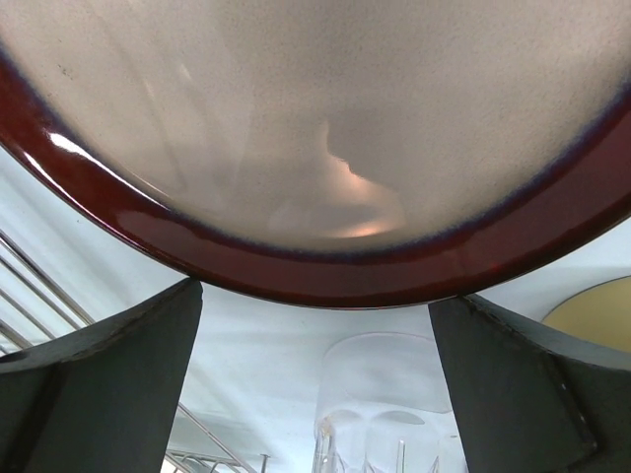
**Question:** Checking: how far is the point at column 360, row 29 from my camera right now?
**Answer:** 8.6 centimeters

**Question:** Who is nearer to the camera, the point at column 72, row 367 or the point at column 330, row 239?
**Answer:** the point at column 72, row 367

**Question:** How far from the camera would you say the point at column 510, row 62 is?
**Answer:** 8.5 centimeters

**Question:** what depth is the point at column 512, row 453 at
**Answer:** 8.6 centimeters

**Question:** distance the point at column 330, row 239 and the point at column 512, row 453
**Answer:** 7.3 centimeters

